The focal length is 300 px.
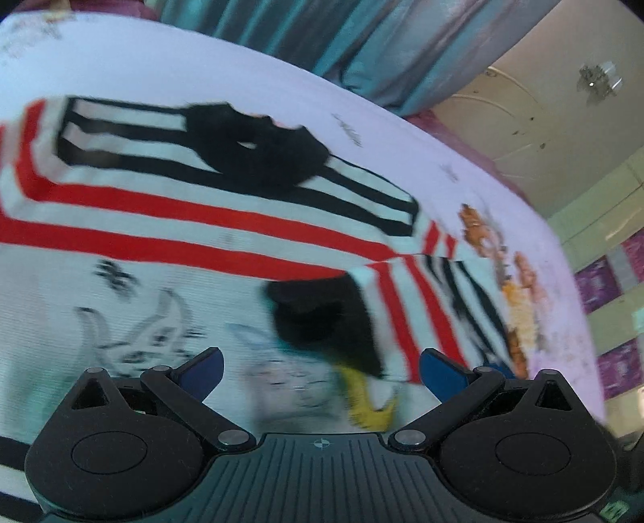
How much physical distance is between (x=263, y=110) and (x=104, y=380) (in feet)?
1.035

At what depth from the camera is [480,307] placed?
33.2cm

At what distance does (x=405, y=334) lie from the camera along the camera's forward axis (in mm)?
235

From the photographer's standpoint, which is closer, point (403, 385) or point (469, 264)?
point (403, 385)

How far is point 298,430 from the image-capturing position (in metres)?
0.160

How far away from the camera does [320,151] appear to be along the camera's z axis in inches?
11.64

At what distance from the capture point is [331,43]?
1064mm

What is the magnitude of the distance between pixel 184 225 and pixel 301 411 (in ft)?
0.465

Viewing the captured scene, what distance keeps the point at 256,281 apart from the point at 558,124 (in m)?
2.210

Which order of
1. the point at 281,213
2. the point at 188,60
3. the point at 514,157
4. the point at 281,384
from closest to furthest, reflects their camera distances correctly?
the point at 281,384, the point at 281,213, the point at 188,60, the point at 514,157

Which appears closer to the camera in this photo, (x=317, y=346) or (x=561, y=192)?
(x=317, y=346)

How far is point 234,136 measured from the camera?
243 mm

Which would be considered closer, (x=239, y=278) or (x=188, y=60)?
(x=239, y=278)

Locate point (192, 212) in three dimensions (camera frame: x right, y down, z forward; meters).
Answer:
(-0.091, -0.047, 0.195)

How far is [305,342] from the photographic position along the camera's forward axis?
191 millimetres

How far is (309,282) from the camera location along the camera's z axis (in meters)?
0.215

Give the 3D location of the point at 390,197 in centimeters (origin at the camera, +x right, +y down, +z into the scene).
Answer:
(7.6, -9.1, 32.2)

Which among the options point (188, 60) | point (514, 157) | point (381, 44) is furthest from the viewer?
point (514, 157)

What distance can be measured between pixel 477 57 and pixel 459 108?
1.274 feet

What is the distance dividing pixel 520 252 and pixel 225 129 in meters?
0.550

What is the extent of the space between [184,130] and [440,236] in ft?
0.995

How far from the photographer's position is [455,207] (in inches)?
16.60

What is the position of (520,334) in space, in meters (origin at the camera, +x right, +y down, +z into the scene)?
(0.290, 0.081, 0.368)
